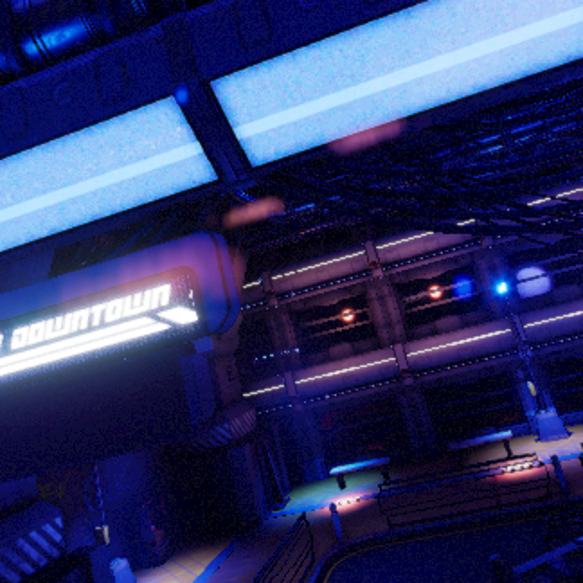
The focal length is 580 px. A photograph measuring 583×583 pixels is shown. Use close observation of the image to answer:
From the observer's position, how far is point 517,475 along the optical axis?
20598 mm

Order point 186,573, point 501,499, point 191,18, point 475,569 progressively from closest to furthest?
point 191,18, point 475,569, point 501,499, point 186,573

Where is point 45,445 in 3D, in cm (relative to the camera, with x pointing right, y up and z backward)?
(-218, -130, -554)

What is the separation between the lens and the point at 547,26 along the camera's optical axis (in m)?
6.14

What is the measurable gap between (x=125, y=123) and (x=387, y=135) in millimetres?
3420

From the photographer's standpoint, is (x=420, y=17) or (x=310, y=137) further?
(x=310, y=137)

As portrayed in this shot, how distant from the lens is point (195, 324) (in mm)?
5195

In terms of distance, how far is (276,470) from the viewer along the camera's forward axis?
1035 inches

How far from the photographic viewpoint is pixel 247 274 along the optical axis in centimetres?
2861

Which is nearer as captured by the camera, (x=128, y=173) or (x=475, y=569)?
(x=128, y=173)

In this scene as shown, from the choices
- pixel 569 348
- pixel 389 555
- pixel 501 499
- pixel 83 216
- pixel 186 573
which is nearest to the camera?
pixel 83 216

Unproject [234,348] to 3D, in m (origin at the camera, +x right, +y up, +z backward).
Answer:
(-2.50, -2.27, -26.64)

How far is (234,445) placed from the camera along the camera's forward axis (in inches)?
946

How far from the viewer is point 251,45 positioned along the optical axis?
21.2 feet

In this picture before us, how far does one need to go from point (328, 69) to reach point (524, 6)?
2349mm

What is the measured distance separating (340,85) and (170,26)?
7.47 ft

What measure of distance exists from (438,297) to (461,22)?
822 inches

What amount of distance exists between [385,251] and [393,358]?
4602 millimetres

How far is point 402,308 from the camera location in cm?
2661

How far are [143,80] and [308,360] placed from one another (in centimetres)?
2179

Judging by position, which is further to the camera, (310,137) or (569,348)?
(569,348)

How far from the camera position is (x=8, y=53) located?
754cm

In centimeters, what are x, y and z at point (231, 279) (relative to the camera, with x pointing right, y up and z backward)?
(-54, 14, -522)
